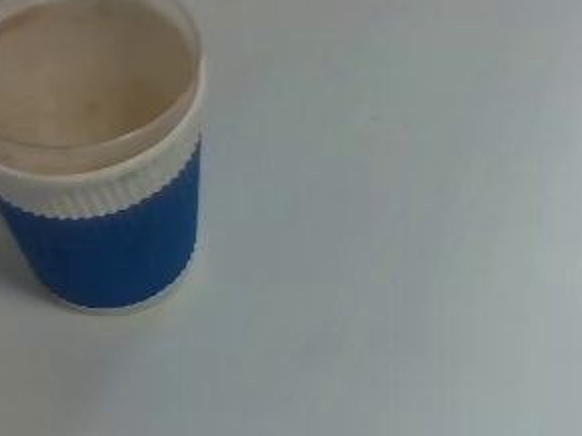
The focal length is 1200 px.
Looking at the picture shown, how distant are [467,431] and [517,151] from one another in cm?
12.1

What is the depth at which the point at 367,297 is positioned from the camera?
40.3 centimetres

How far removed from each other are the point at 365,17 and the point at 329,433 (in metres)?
0.19

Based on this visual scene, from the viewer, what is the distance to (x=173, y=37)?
359 millimetres

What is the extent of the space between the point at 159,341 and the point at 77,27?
102 millimetres

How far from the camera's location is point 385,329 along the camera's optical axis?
1.296 feet

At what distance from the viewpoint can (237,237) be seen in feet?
1.38

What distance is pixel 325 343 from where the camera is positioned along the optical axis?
392mm

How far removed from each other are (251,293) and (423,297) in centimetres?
5.8

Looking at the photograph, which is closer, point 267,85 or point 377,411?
point 377,411

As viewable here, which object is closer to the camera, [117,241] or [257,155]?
[117,241]

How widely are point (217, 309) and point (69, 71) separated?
9.1cm

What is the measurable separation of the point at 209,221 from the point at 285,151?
0.04m

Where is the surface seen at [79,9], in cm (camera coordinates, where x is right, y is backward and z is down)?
(-6.3, -36.8, -6.2)

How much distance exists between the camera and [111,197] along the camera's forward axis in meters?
0.34

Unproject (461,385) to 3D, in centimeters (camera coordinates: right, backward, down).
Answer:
(5.4, -38.1, 5.3)

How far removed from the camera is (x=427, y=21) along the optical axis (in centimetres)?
49.0

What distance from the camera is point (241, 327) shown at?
1.300 feet

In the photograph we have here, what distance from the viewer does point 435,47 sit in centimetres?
48.0

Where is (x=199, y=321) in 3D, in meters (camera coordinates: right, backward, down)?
(-0.030, -0.397, 0.034)
